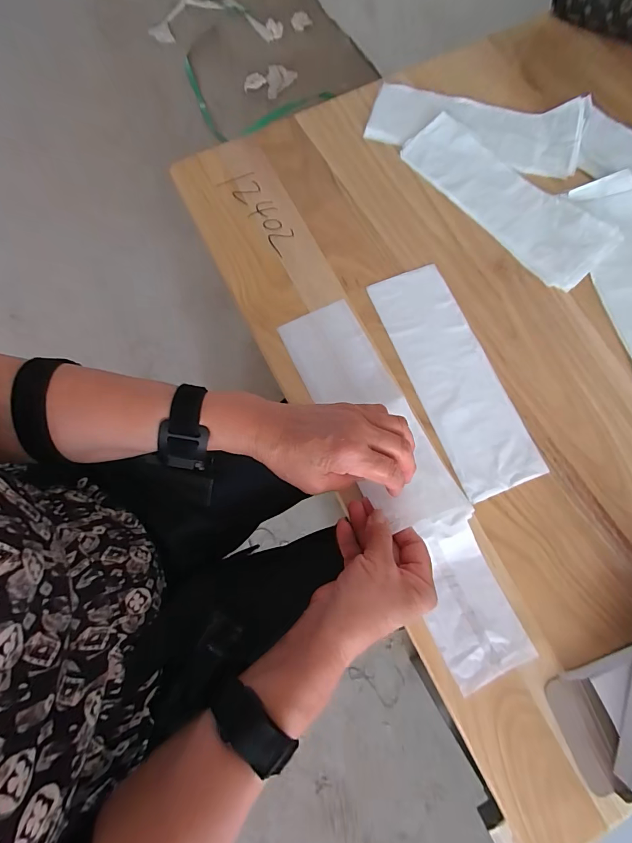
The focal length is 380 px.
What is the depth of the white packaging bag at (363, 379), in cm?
37.5
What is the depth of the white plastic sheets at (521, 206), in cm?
44.7
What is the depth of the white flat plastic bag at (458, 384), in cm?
40.0
